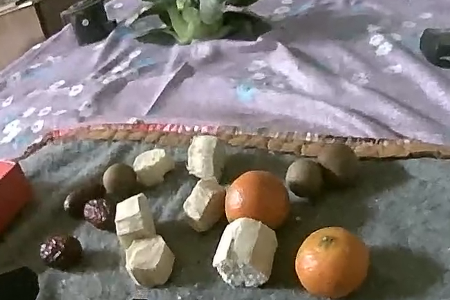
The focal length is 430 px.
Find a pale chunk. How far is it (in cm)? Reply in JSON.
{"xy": [247, 249], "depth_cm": 19.5}
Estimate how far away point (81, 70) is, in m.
0.48
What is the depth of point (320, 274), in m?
0.18
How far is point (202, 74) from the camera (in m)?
0.40
